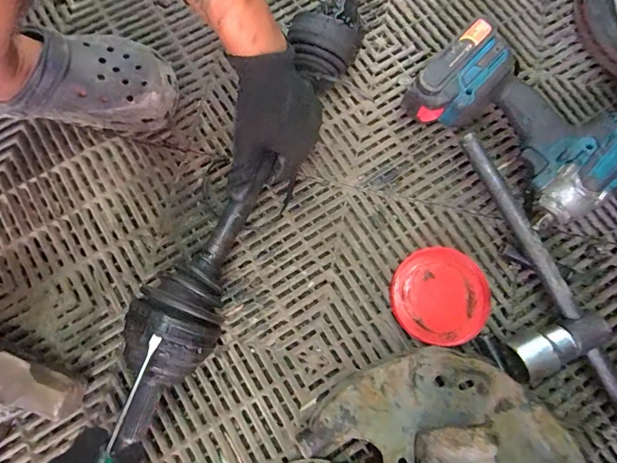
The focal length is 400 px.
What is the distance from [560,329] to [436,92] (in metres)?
0.27

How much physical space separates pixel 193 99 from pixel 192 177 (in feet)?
0.35

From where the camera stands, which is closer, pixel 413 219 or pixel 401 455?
pixel 401 455

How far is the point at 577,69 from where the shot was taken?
1.686 ft

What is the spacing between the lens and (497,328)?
0.44m

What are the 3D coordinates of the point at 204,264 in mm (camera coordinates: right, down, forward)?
(-103, 32, 389)

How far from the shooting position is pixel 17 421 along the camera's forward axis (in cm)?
39.1

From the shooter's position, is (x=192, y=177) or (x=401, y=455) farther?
(x=192, y=177)

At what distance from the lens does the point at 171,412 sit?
0.41m

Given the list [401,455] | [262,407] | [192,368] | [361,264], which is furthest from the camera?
[361,264]

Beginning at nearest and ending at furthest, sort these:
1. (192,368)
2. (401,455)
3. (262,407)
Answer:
(401,455)
(192,368)
(262,407)

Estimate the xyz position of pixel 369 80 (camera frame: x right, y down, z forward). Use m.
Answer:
(0.076, -0.191, 0.507)

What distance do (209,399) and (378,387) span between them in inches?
7.22

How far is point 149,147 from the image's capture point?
47.6 centimetres

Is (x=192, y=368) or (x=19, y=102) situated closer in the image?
(x=192, y=368)

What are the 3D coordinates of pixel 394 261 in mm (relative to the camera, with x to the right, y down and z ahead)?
(96, 33, 453)

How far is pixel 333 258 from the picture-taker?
45.2 cm

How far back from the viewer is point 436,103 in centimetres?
42.9

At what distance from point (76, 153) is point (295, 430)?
40.2 centimetres

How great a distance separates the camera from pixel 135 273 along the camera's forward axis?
0.44m

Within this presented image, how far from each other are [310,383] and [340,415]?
3.90 inches

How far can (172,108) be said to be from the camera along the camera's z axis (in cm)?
45.8

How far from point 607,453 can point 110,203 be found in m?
0.58
